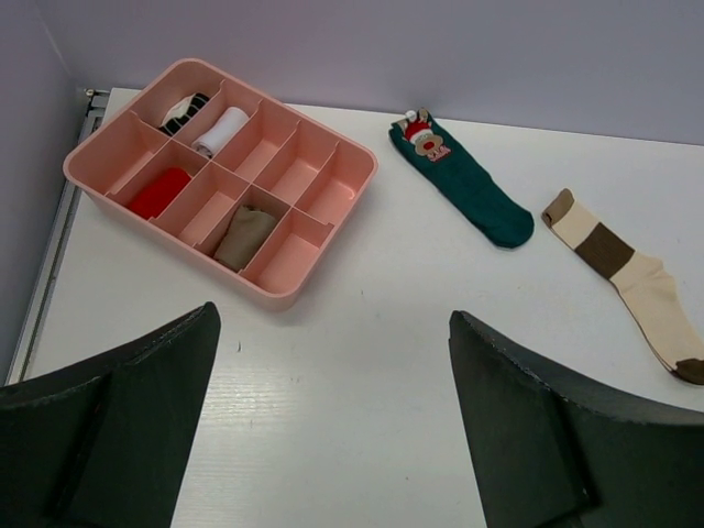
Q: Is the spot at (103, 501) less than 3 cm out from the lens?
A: no
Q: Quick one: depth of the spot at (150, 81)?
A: Approximately 63.6 cm.
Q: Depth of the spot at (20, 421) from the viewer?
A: Looks like 6.1 cm.
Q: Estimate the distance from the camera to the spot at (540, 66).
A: 61.8 cm, roughly.
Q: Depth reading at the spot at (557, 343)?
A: Roughly 57.3 cm from the viewpoint.
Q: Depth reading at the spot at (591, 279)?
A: I'd estimate 62.2 cm.
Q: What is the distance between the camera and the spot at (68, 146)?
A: Roughly 61.1 cm.
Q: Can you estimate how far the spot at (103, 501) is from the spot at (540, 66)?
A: About 71.1 cm, straight-line.
